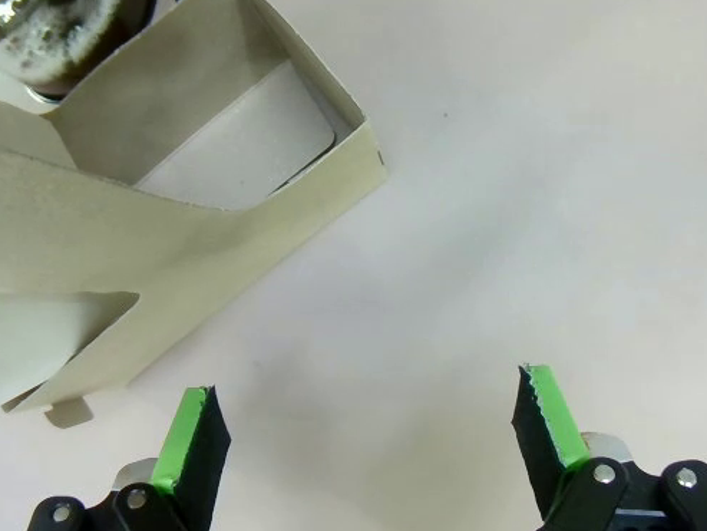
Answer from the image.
estimated depth of the spot at pixel (168, 145):
25.3 centimetres
farther object (the spot at pixel (198, 408) | the spot at pixel (610, 299)):
The spot at pixel (610, 299)
measured distance the spot at pixel (17, 488) to the spot at pixel (103, 27):
28.3 centimetres
the spot at pixel (17, 488) distance from lens:
26.8 centimetres
farthest of the spot at pixel (597, 56) and the spot at pixel (103, 27):
The spot at pixel (597, 56)
the spot at pixel (555, 78) depth estimate:
23.5 centimetres
